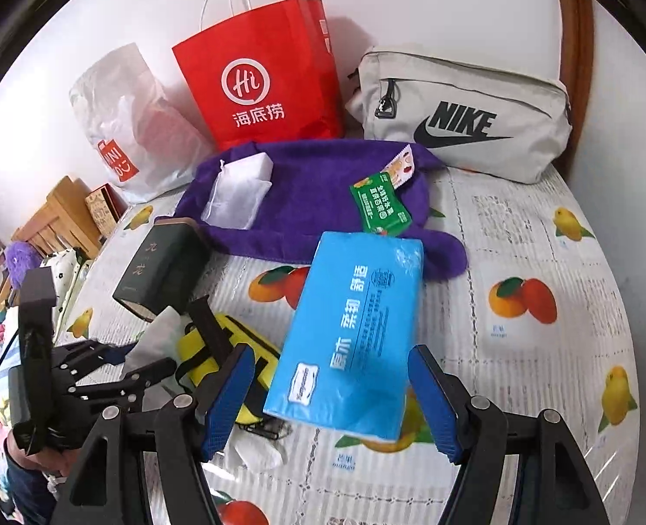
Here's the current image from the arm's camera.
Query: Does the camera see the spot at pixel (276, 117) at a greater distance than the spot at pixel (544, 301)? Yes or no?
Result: yes
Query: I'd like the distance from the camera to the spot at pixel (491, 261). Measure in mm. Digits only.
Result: 241
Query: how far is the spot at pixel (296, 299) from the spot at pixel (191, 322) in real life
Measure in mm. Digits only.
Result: 112
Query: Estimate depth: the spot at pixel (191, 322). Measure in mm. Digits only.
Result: 242
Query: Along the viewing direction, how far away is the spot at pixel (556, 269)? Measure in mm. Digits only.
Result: 216
